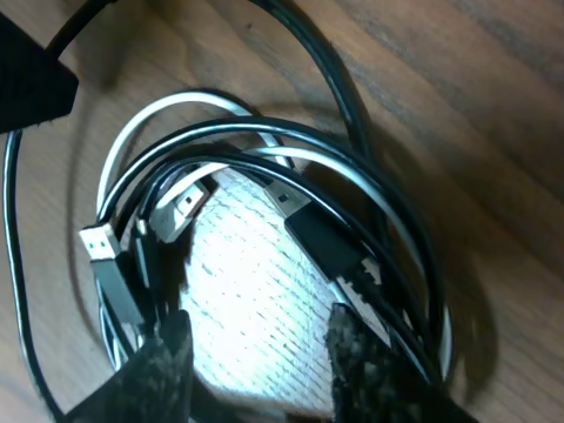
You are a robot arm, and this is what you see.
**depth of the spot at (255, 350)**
5.7 in

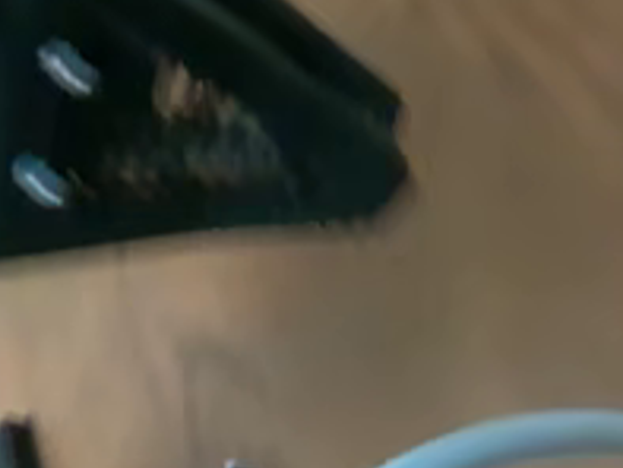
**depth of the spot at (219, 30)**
6.7 in

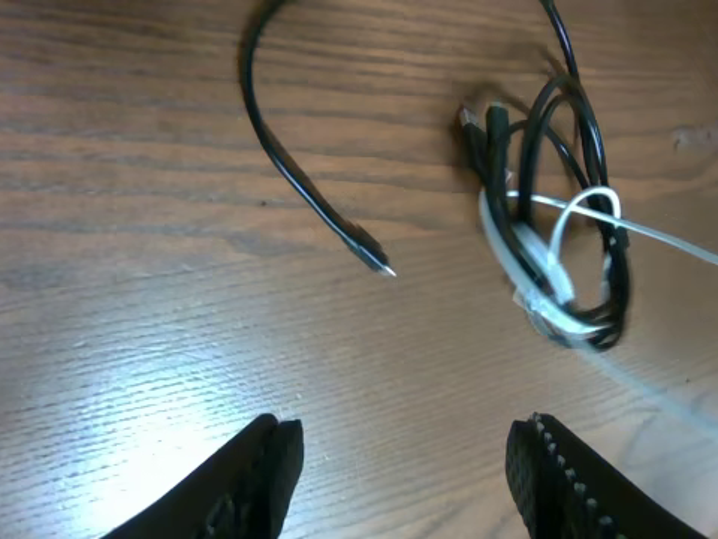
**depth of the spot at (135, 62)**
7.6 in

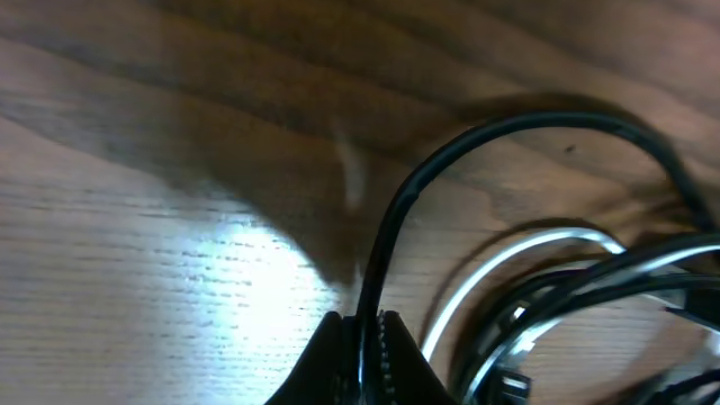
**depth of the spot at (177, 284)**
3.8 in

